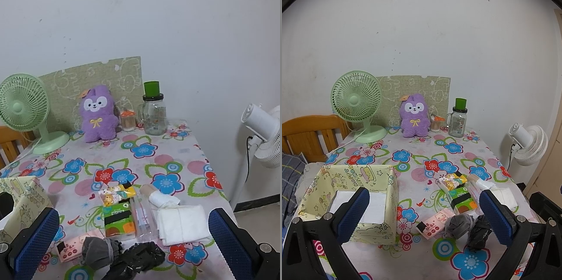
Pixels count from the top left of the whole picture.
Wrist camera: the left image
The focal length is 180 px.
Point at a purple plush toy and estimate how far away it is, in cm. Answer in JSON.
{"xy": [99, 117], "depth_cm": 62.2}
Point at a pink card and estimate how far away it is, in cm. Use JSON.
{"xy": [72, 247], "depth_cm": 27.8}
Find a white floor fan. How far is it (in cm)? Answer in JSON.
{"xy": [272, 133], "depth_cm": 54.2}
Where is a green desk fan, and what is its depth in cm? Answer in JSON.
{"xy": [22, 110], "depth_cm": 49.5}
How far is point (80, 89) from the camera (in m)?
0.685
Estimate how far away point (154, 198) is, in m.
0.352
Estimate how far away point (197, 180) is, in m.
0.405
